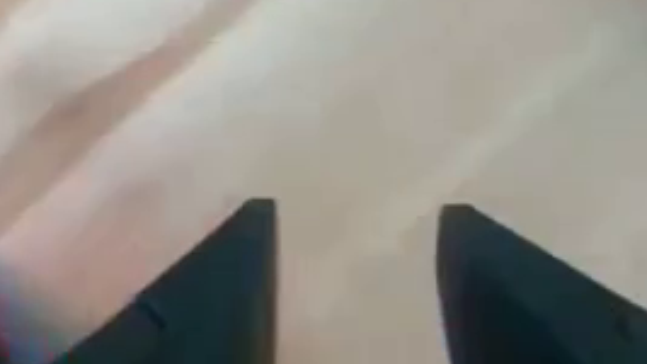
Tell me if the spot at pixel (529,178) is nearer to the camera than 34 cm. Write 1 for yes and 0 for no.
1
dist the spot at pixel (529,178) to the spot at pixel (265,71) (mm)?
91 mm
